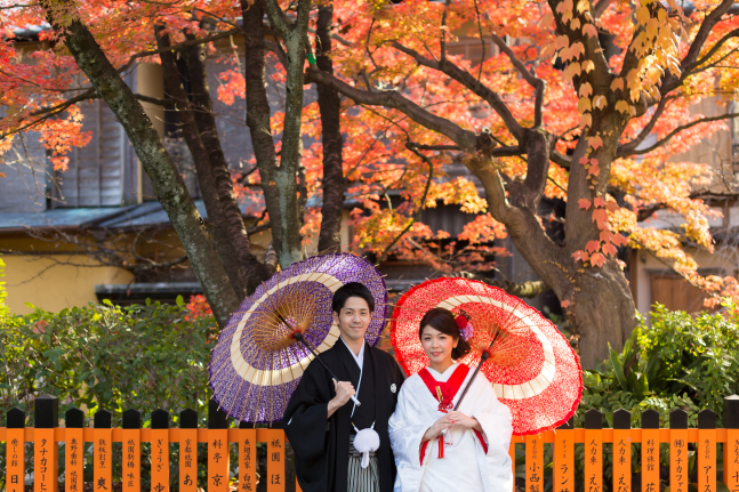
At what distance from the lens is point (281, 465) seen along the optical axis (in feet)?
13.8

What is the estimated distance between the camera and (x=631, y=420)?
169 inches

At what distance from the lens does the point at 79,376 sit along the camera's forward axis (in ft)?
16.2

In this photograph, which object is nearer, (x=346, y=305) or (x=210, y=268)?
(x=346, y=305)

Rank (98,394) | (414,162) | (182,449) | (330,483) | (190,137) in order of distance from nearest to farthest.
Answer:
1. (330,483)
2. (182,449)
3. (98,394)
4. (190,137)
5. (414,162)

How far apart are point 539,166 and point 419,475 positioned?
354 cm

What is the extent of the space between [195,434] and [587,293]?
3274mm

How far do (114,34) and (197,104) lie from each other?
113 centimetres

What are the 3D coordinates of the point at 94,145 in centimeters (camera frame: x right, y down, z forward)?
(-443, -161, 1162)

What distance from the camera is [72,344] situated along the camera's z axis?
16.8 ft

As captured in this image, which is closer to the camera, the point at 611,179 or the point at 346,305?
the point at 346,305

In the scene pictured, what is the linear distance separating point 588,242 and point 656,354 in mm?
1025

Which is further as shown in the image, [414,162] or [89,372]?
[414,162]

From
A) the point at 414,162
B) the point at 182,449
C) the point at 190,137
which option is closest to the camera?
the point at 182,449

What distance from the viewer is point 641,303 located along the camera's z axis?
1063cm

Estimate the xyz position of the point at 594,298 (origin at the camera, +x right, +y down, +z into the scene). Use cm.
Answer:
(184, 43, 571)

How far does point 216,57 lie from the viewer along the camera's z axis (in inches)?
445

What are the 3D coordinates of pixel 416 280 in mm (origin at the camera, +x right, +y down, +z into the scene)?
(707, 517, 10603)

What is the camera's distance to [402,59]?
7.78 metres

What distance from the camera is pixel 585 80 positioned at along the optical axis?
5716 mm

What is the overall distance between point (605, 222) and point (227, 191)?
3.39 m

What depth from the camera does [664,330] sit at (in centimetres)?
534

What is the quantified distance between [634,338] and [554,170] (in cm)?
325
